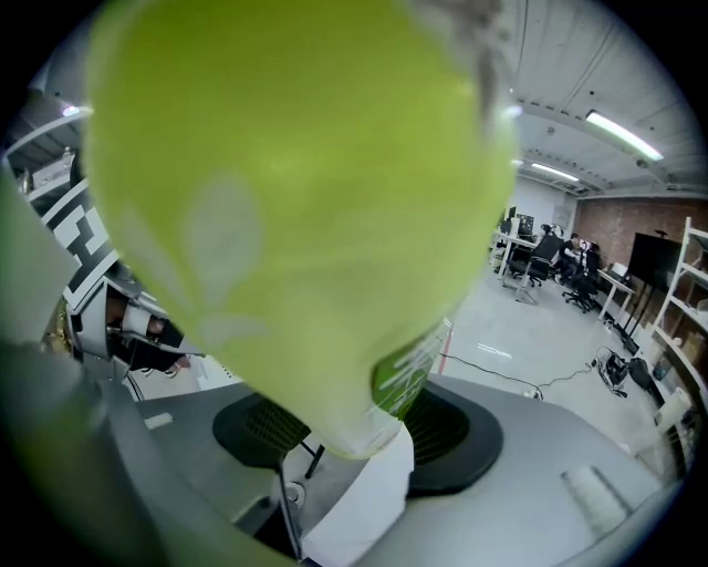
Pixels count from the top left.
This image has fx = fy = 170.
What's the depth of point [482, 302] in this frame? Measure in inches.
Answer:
about 66.2 inches
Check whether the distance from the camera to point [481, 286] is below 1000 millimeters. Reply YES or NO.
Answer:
NO
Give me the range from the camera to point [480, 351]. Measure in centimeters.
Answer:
about 105.4 centimeters
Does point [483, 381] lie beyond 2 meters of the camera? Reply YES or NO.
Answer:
NO
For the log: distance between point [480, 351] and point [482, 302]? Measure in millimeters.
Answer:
about 890 millimeters
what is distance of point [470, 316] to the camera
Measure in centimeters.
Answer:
about 145.7 centimeters
